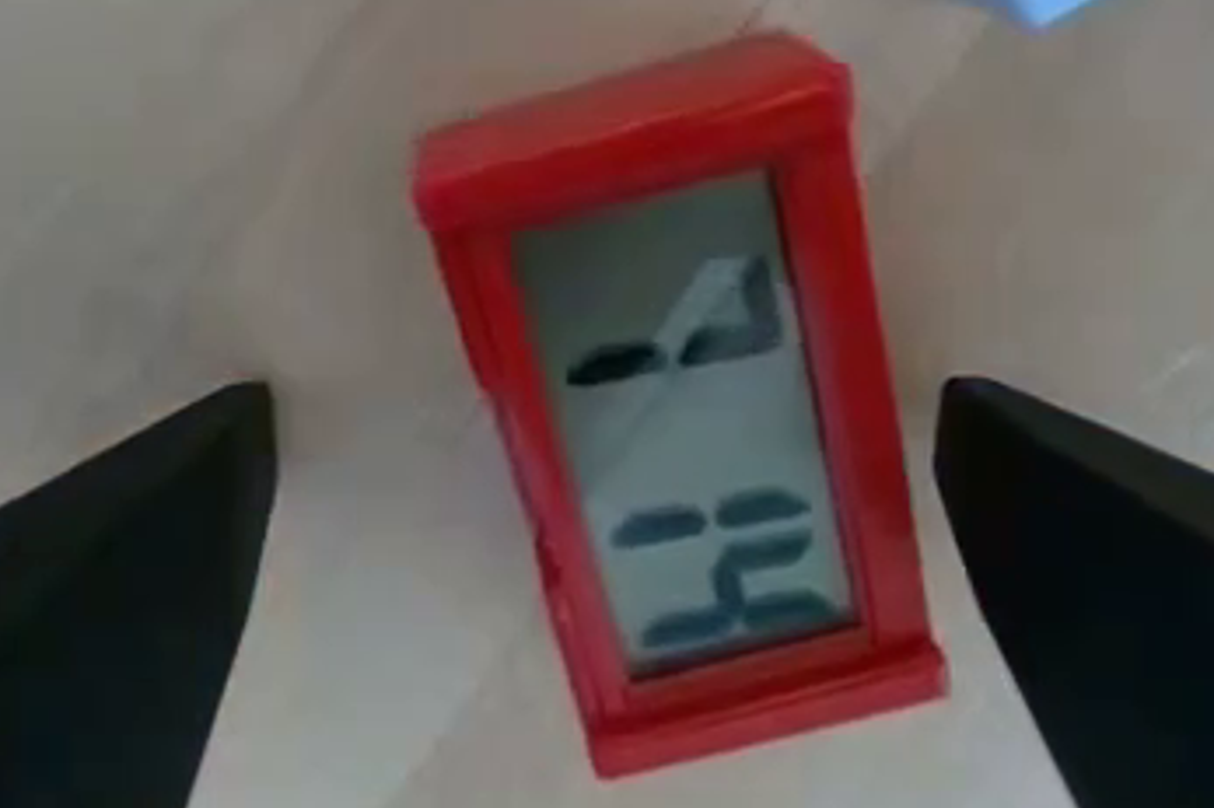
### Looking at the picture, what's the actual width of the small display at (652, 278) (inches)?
0.8 inches wide.

